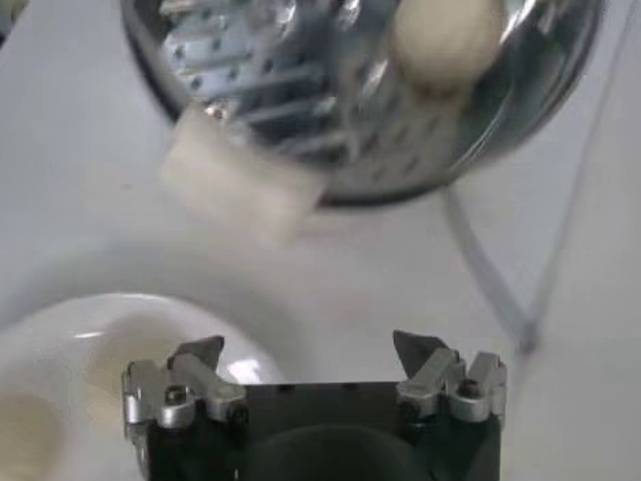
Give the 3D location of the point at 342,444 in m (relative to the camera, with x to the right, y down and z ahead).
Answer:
(0.006, 0.059, 0.129)

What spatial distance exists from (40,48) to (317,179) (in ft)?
1.142

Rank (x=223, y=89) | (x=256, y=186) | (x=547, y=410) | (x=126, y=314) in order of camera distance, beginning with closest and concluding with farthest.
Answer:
(x=256, y=186) → (x=223, y=89) → (x=126, y=314) → (x=547, y=410)

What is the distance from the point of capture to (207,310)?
39.4cm

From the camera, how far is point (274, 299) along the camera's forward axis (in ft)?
1.425

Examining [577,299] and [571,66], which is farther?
[577,299]

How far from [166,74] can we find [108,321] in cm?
21.8

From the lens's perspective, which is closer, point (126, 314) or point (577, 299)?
point (126, 314)

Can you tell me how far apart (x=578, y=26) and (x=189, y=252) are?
34.4 centimetres

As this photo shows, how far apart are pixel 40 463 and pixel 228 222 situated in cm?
30.1

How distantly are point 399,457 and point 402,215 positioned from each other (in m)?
0.365

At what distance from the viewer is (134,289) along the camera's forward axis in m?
0.408

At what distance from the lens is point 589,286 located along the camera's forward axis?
508 mm

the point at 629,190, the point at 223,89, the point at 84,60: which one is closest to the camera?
the point at 223,89

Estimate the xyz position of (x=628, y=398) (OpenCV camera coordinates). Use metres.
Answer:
(0.334, 0.172, 0.500)

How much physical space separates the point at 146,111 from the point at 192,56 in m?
0.159

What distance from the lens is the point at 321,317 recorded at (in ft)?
1.451

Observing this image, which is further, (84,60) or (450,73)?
(84,60)

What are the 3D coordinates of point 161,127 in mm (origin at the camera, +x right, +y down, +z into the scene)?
(-154, -109, 431)

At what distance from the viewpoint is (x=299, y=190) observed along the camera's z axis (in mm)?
246

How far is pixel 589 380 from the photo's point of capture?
0.494m

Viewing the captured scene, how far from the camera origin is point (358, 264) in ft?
1.502

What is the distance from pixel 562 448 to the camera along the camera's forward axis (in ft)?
1.557
